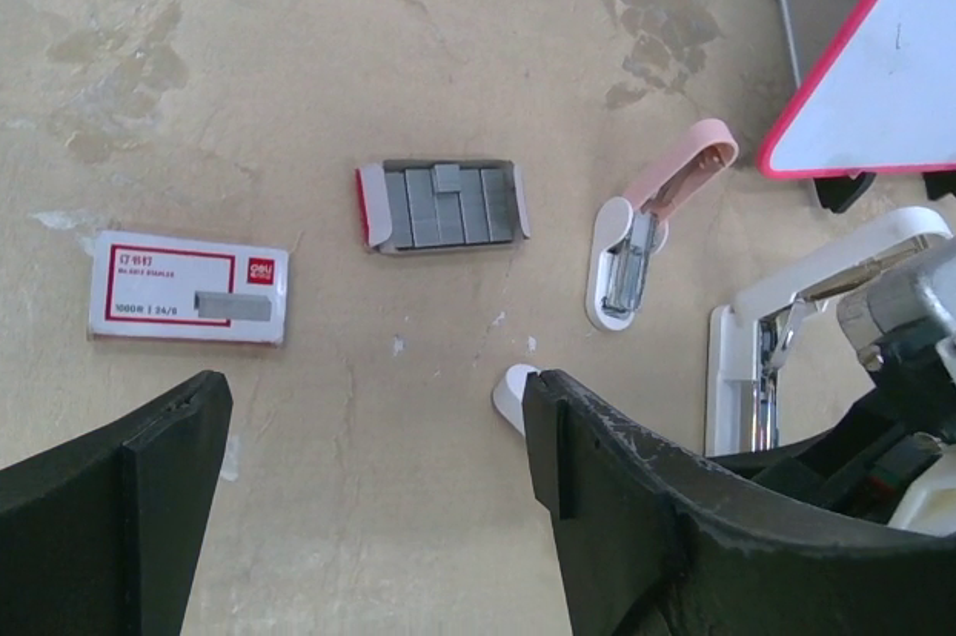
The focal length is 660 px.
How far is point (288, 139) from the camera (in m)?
0.278
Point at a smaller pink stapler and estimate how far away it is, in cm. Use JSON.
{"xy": [629, 235], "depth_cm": 33.0}
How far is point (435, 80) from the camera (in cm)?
31.4
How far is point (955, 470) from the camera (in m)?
0.141
